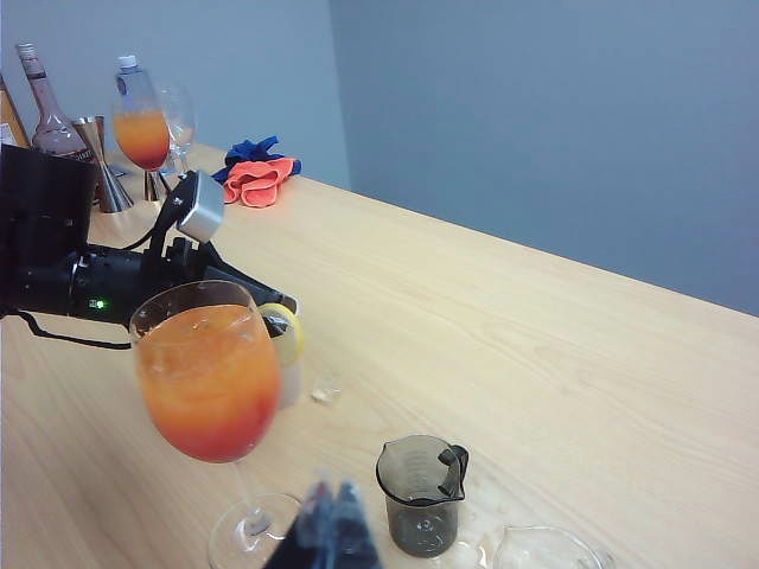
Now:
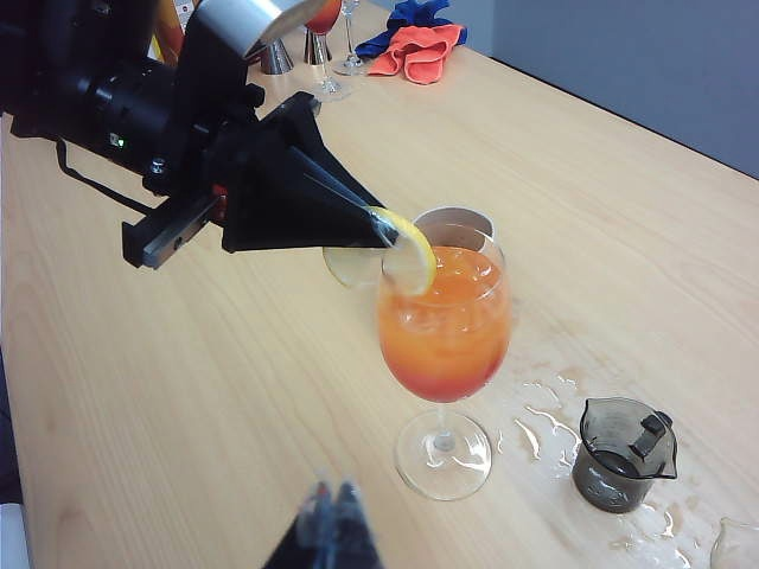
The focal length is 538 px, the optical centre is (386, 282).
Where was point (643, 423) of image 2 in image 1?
[440, 458]
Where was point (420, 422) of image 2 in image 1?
[236, 510]
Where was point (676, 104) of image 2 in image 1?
[507, 217]
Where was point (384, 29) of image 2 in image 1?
[223, 166]
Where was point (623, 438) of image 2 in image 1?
[432, 480]
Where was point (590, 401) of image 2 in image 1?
[387, 444]
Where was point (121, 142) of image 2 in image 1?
moved
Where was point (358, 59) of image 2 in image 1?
hidden
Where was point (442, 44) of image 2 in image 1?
[274, 173]
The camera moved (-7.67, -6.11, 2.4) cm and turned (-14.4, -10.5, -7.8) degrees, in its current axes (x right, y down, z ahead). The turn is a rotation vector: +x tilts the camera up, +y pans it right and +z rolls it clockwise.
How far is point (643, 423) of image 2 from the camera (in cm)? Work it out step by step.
In image 1: (440, 458)
Lens distortion: small
Without the rotation = (440, 458) rotated by (14.4, 10.5, 7.8) degrees = (522, 332)
Parallax in x = 522 - 643 = -121 px
Pixels from centre = 522 - 386 = 136 px
Depth = (focal length · move right - pixels from centre · move ahead) / parallax = (538 · (-7.67) - 136 · 2.4) / (-121) = (-4126.46 - 326.4) / (-121) = -4452.86 / (-121) = 36.8 cm
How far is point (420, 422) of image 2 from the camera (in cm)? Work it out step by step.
In image 1: (236, 510)
Lens distortion: small
Without the rotation = (236, 510) rotated by (14.4, 10.5, 7.8) degrees = (327, 345)
Parallax in x = 327 - 420 = -93 px
Pixels from centre = 327 - 386 = -59 px
Depth = (focal length · move right - pixels from centre · move ahead) / parallax = (538 · (-7.67) - (-59) · 2.4) / (-93) = (-4126.46 - (-141.6)) / (-93) = -3984.86 / (-93) = 42.8 cm
